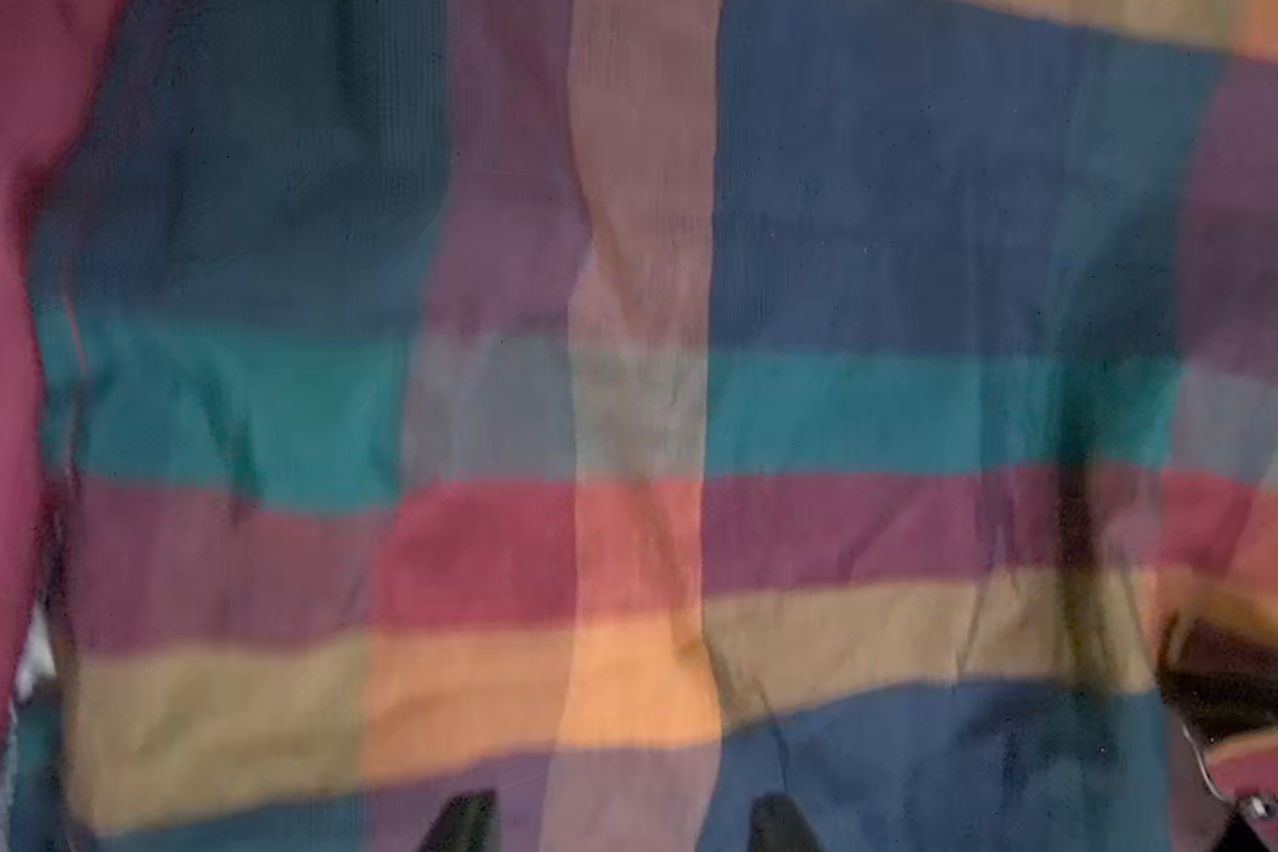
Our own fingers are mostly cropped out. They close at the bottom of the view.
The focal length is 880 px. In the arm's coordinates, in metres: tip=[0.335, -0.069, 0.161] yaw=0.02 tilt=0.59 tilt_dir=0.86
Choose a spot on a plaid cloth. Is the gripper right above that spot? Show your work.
Plaid cloth: at (787, 245)
Where the gripper would land: (395, 555)
Error right in the picture ≈ 0.119 m
Error up in the picture ≈ 0.072 m
Picture right, in the arm's axes = (cos(yaw), sin(yaw)) = (cos(0.02), sin(0.02)) = (1.000, 0.020)
Picture up, in the arm's axes = (-sin(yaw), cos(yaw)) = (-0.020, 1.000)
Move = error right × picture right + error up × picture up = 0.119 × (1.000, 0.020) + 0.072 × (-0.020, 1.000) = (0.118, 0.074) m
Goal = tip + move = (0.335, -0.069) + (0.118, 0.074) = (0.453, 0.005) m
Distance to move = √(0.118² + 0.074²) = 0.139 m
Lined up (within 0.02 m)? 0.139 ≥ 0.02, so no
